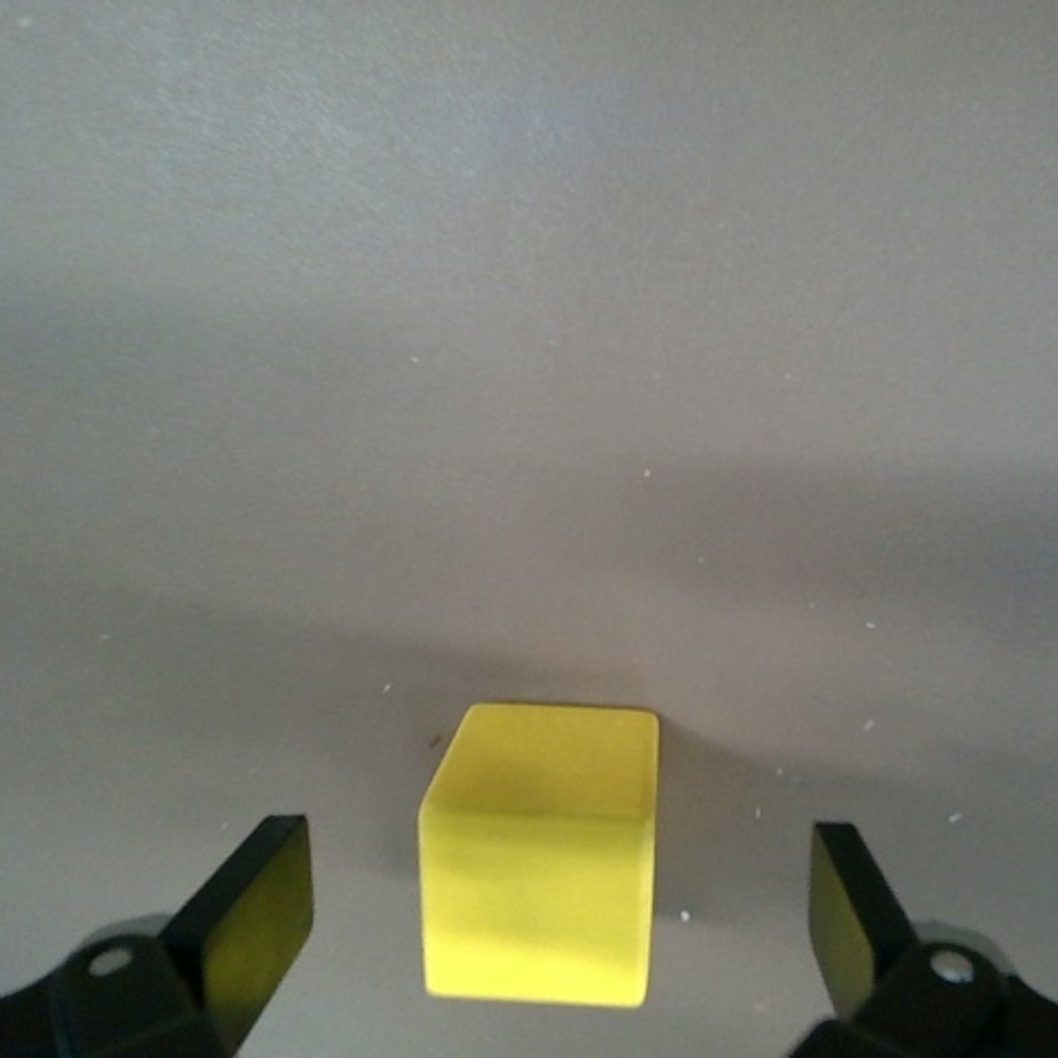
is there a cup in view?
No, there's no cup in view.
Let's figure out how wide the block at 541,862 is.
1.9 in
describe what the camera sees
A yellow block sits on a plain greyish surface scattered with small pale specks, between two dark gripper fingers with yellowish inner pads.
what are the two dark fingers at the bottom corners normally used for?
They're gripper fingers, used for grasping and holding objects.
